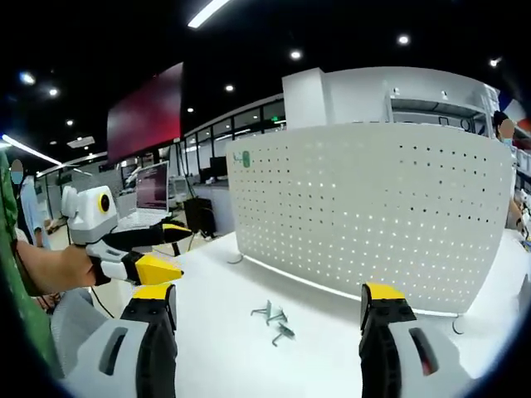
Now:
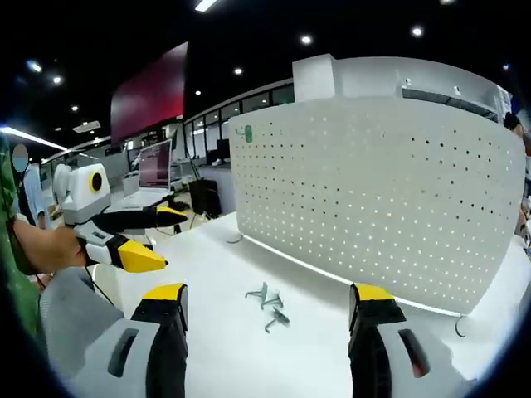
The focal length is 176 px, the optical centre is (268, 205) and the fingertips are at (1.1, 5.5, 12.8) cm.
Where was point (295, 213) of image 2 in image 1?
[294, 234]
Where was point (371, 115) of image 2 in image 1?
[363, 141]
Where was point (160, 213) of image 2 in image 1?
[166, 230]
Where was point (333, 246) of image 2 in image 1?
[330, 263]
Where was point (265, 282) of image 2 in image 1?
[268, 300]
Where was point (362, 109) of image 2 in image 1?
[355, 135]
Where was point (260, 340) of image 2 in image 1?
[268, 353]
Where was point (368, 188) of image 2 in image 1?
[362, 210]
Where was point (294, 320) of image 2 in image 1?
[299, 333]
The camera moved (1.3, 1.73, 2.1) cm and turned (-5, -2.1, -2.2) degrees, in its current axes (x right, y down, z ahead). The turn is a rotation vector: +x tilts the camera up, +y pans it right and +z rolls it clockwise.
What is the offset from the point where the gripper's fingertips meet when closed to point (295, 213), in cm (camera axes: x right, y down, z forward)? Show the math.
In image 1: (294, 234)
Lens distortion: small
Without the rotation = (294, 234) rotated by (5, 2.1, 2.2) degrees = (299, 220)
Parallax in y = 220 - 213 = 7 px, too small to triangulate
Depth ≈ 38.3 cm
Right of the camera = (x - centre x) × depth / focal length = (295 - 268) × 38.3 / 176 = 5.9 cm
Down from the camera = (y - centre y) × depth / focal length = (213 - 205) × 38.3 / 176 = 1.7 cm
Offset = (right, down, depth) - fingertips = (5.9, 1.7, 38.3) - (1.1, 5.5, 12.8) = (4.8, -3.8, 25.5) cm
Between the fingers? no
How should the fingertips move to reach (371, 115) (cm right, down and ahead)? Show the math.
In image 1: (363, 141)
Lens distortion: too large to triangulate
Depth ≈ 21.5 cm
Right of the camera ≈ 16.2 cm
Down from the camera ≈ -14.2 cm
Offset = (right, down, depth) - fingertips = (16.2, -14.2, 21.5) - (1.1, 5.5, 12.8) = (15.1, -19.7, 8.7) cm
Between the fingers? no
